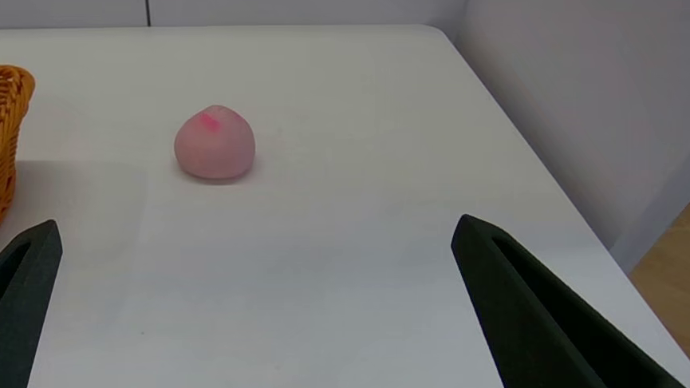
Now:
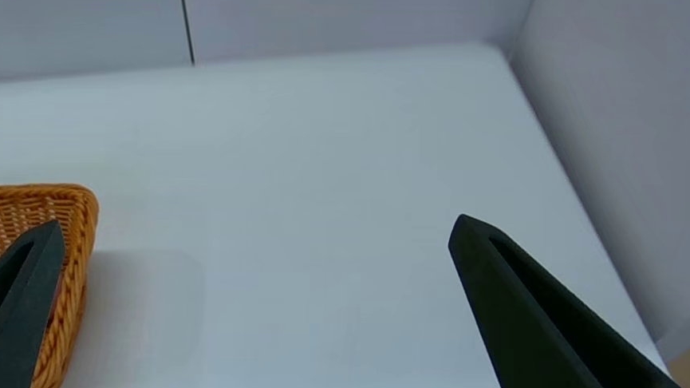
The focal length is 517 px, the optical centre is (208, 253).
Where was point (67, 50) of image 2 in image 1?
[23, 2]
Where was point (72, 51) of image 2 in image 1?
[28, 3]
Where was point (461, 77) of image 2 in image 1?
[408, 48]
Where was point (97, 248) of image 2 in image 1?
[30, 158]
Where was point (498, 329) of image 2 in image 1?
on the gripper
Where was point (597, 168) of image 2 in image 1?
[537, 111]
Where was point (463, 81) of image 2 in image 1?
[410, 51]
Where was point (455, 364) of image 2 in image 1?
[408, 257]
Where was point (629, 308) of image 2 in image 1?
[578, 217]
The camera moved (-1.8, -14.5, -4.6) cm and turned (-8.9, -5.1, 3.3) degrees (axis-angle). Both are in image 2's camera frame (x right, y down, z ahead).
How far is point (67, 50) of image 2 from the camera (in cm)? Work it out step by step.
In image 1: (23, 2)
Lens distortion: small
With the camera's turn undone = (23, 2) rotated by (8.9, 5.1, -3.3) degrees = (42, -86)
Parallax in y = -86 - 50 = -136 px
Pixels from centre = -86 - 253 = -339 px
Depth = (focal length * move down - pixels from centre * move ahead) / parallax = (517 * (-14.5) - (-339) * (-4.6)) / (-136) = (-7496.5 - 1559.4) / (-136) = -9055.9 / (-136) = 66.6 cm
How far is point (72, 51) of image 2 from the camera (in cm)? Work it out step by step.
In image 1: (28, 3)
Lens distortion: small
With the camera's turn undone = (28, 3) rotated by (8.9, 5.1, -3.3) degrees = (47, -85)
Parallax in y = -85 - 51 = -136 px
Pixels from centre = -85 - 253 = -338 px
Depth = (focal length * move down - pixels from centre * move ahead) / parallax = (517 * (-14.5) - (-338) * (-4.6)) / (-136) = (-7496.5 - 1554.8) / (-136) = -9051.3 / (-136) = 66.6 cm
